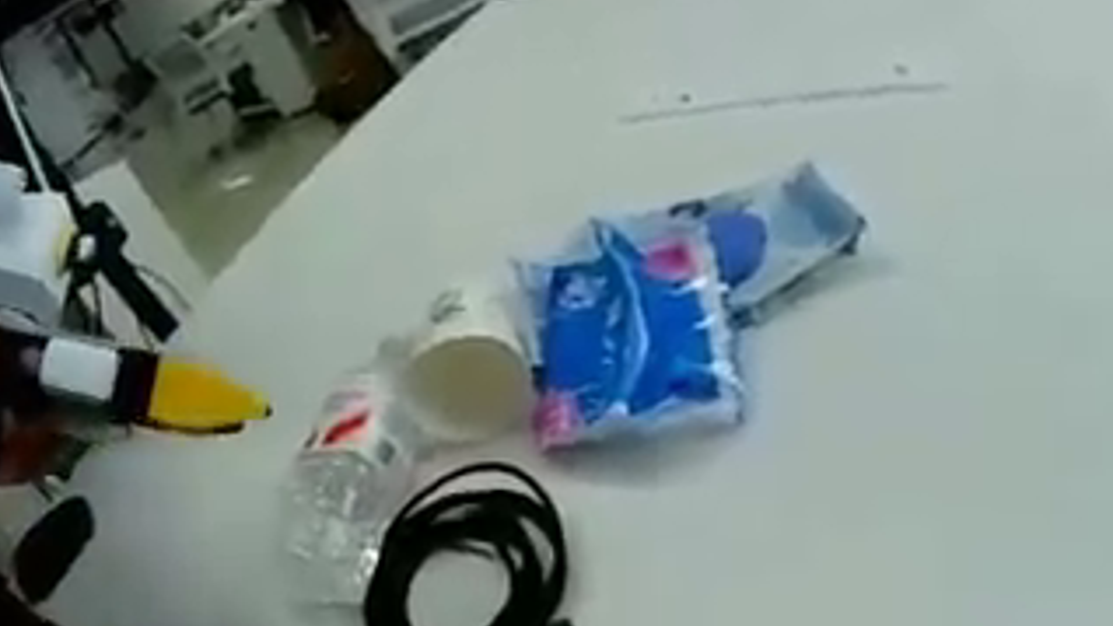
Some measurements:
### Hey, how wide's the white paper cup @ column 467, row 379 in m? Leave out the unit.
0.069

